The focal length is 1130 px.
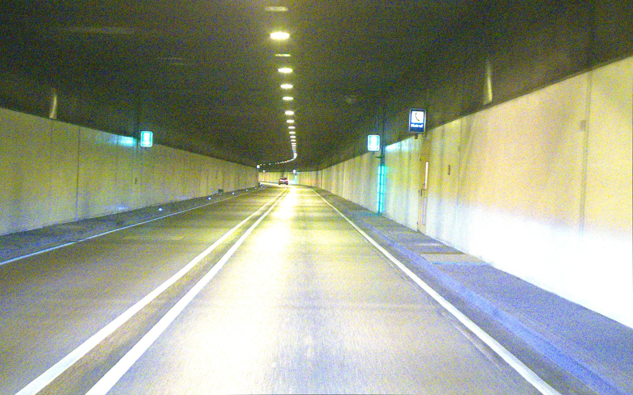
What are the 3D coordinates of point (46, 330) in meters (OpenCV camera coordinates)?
(-2.66, 1.35, 11.23)

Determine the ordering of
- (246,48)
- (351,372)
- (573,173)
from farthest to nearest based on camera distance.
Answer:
(246,48) → (573,173) → (351,372)

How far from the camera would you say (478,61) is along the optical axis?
21.8m

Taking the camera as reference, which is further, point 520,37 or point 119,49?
point 119,49

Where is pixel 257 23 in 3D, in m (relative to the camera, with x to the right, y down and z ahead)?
(-1.25, -3.71, 24.84)

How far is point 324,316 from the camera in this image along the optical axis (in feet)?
40.7

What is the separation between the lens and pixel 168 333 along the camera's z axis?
1092 centimetres

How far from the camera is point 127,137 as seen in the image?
39314 mm

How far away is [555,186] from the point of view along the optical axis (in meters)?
14.6

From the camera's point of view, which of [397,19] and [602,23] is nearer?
[602,23]

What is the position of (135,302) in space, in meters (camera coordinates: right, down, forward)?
(-2.15, 1.30, 13.61)

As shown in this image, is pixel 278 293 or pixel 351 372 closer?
pixel 351 372

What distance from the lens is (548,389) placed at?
8208mm

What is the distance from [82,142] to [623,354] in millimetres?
24121

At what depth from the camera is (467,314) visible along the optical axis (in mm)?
12664

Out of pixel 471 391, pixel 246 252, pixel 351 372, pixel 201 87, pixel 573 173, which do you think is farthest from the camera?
pixel 201 87

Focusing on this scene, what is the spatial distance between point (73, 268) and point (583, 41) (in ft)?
30.4

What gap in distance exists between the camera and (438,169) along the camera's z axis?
92.0 ft

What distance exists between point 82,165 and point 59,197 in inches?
117

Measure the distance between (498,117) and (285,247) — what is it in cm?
674

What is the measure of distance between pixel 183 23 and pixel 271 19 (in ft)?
7.03

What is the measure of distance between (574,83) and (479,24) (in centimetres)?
842

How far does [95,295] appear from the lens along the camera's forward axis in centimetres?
1442
